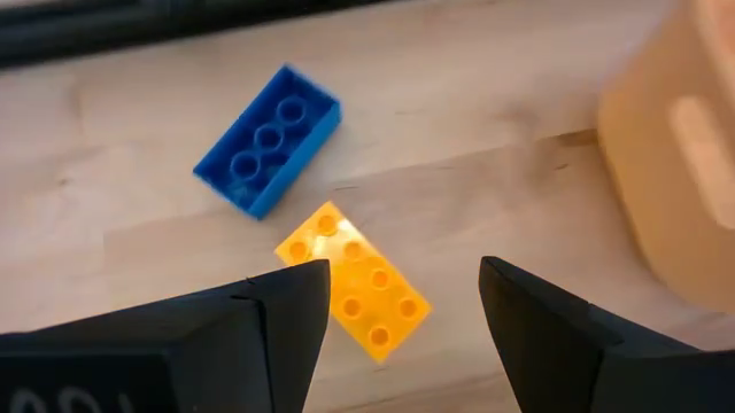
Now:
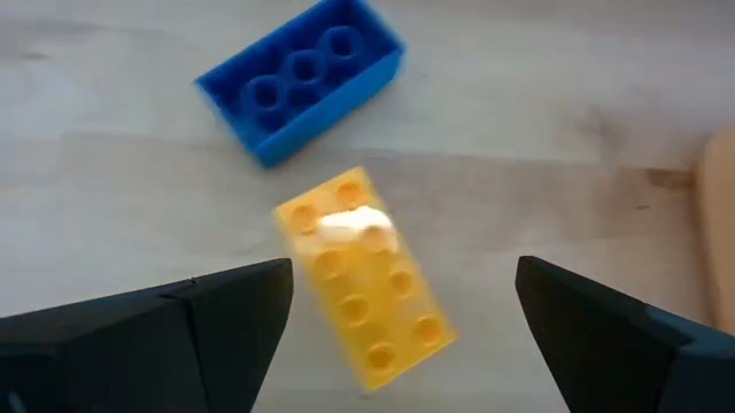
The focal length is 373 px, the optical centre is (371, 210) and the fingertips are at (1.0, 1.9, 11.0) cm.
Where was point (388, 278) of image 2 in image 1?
[370, 278]
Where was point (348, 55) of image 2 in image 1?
[299, 118]
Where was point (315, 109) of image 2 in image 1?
[286, 165]
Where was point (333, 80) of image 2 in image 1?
[295, 140]
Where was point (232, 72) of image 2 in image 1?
[217, 157]
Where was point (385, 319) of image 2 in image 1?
[374, 308]
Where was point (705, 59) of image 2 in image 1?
[584, 32]
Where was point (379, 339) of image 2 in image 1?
[375, 323]
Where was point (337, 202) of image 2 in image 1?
[319, 233]
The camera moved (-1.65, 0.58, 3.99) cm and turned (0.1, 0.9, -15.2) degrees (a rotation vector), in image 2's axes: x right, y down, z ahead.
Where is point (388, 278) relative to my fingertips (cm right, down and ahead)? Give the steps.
In image 1: (370, 278)
Lens distortion: small
With the camera's turn undone = (370, 278) rotated by (-0.1, -0.9, 15.2) degrees = (346, 275)
Parallax in x = 346 − 388 = -42 px
Pixels from centre = 346 − 371 = -25 px
Depth = (focal length × move right − pixels from centre × move ahead) ÷ parallax = (373 × (-1.65) − (-25) × 3.99) ÷ (-42) = (-615.45 − (-99.75)) ÷ (-42) = -515.7 ÷ (-42) = 12.3 cm
Right of the camera = (x − centre x) × depth ÷ focal length = (388 − 371) × 12.3 ÷ 373 = 0.6 cm
Down from the camera = (y − centre y) × depth ÷ focal length = (278 − 210) × 12.3 ÷ 373 = 2.2 cm
From the fingertips = (right, down, depth) − fingertips = (0.6, 2.2, 12.3) − (1.0, 1.9, 11.0) = (-0.4, 0.3, 1.3) cm
Between the fingers? maybe
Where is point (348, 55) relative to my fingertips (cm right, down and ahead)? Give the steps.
In image 1: (299, 118)
Lens distortion: small
With the camera's turn undone = (299, 118) rotated by (-0.1, -0.9, 15.2) degrees = (320, 102)
Parallax in y = 102 − 55 = 47 px
Pixels from centre = 102 − 210 = -108 px
Depth = (focal length × move down − pixels from centre × move ahead) ÷ parallax = (373 × 0.58 − (-108) × 3.99) ÷ 47 = (216.34 − (-430.92)) ÷ 47 = 647.26 ÷ 47 = 13.8 cm
Right of the camera = (x − centre x) × depth ÷ focal length = (348 − 371) × 13.8 ÷ 373 = -0.9 cm
Down from the camera = (y − centre y) × depth ÷ focal length = (55 − 210) × 13.8 ÷ 373 = -5.7 cm
From the fingertips = (right, down, depth) − fingertips = (-0.9, -5.7, 13.8) − (1.0, 1.9, 11.0) = (-1.9, -7.6, 2.8) cm
Between the fingers? no
